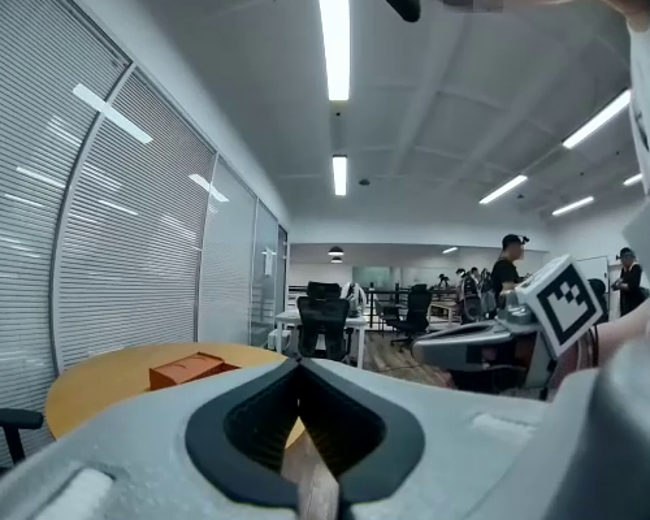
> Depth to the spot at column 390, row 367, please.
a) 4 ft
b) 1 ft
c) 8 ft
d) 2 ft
c)
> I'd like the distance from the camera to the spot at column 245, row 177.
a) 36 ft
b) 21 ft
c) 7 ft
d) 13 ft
c)
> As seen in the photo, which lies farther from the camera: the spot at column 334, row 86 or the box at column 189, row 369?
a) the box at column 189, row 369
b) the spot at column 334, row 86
b)
